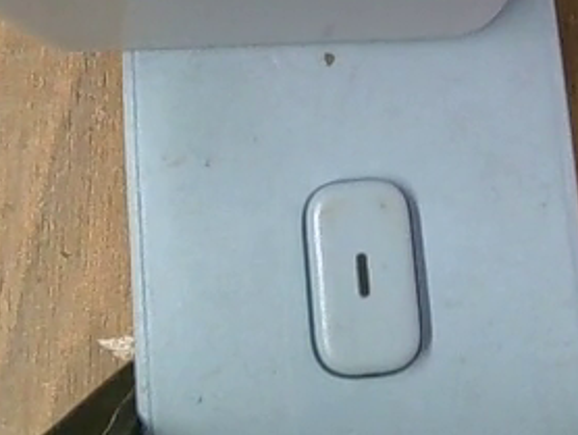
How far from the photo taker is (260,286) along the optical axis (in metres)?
0.08

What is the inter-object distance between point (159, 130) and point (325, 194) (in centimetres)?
1.7

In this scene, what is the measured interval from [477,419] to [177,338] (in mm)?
28

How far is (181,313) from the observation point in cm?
7.8

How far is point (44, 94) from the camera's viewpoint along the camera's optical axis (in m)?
0.11

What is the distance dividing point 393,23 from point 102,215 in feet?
0.18

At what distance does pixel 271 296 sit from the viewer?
0.08 m

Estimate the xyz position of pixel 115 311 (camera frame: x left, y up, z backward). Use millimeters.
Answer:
(22, -12, -109)

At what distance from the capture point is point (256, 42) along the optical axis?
77 millimetres

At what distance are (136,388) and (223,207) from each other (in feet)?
0.06

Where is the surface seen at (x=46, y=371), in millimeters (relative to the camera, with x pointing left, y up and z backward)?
(30, -19, -109)

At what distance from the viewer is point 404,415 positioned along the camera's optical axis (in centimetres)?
7.6

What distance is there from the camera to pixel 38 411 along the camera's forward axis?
109 mm

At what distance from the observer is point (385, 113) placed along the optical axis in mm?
77

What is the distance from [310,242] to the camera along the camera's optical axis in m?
0.07

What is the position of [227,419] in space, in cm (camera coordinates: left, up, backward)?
(0.5, -1.8, -7.7)

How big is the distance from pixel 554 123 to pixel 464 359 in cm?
2.4
